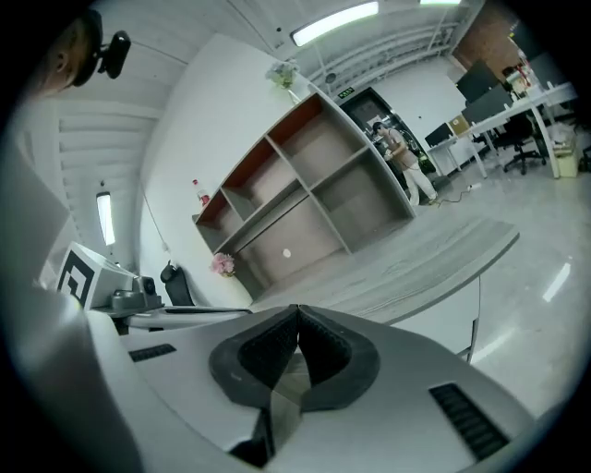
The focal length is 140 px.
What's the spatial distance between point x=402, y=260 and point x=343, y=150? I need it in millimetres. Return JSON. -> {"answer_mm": 464}
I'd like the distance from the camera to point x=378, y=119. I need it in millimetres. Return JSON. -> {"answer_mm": 2273}
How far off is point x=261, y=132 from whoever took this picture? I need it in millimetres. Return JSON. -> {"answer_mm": 572}
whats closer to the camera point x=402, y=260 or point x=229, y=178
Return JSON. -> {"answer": "point x=402, y=260"}
